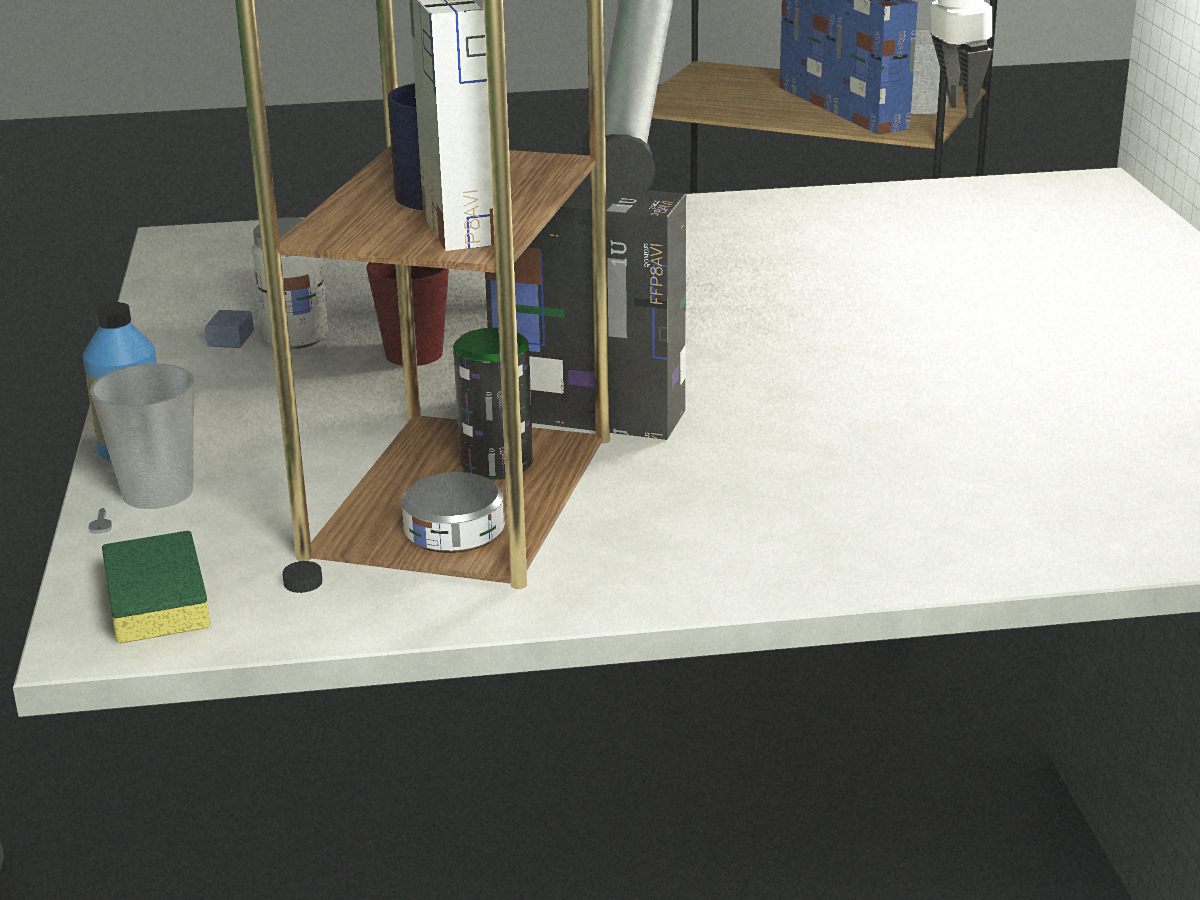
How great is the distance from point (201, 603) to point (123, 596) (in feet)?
0.199

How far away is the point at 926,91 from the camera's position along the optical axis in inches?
111.58

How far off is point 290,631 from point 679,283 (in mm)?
497

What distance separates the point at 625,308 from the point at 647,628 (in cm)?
35.6

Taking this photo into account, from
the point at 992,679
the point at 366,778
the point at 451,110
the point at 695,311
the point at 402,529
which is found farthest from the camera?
the point at 992,679

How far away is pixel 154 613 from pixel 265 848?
133.6cm

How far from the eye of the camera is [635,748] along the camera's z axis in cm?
284.4

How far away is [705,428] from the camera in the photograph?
1.712m

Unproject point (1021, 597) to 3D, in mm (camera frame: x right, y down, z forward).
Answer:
(333, 117, 1439)

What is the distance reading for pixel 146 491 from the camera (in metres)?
1.580

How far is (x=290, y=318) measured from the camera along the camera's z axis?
6.138 feet

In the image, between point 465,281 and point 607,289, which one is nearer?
point 607,289

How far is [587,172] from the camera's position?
60.68 inches

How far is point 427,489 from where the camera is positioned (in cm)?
152.8

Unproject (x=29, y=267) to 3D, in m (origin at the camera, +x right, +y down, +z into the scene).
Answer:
(-1.486, -0.475, 4.735)

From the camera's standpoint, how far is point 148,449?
61.28 inches

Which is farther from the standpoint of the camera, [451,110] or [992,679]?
[992,679]

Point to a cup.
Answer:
(424,309)

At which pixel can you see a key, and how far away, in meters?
[100,523], 1.563 meters
